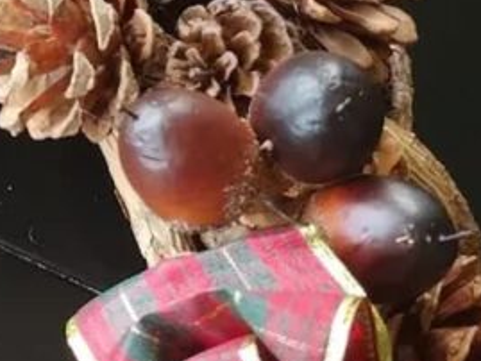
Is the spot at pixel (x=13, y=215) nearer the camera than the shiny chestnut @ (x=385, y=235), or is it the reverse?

Should be the shiny chestnut @ (x=385, y=235).

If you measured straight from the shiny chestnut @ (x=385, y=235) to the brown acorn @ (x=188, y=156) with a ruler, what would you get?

It comes to 5.2 cm.

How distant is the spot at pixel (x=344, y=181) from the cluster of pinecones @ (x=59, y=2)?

About 8.5 cm apart.

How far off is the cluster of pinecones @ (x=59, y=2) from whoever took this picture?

Looks like 66.1 cm.

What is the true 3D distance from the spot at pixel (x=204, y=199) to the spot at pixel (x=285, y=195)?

approx 2.3 cm

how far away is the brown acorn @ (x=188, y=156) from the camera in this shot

The camera is 64.6 cm from the brown acorn @ (x=188, y=156).

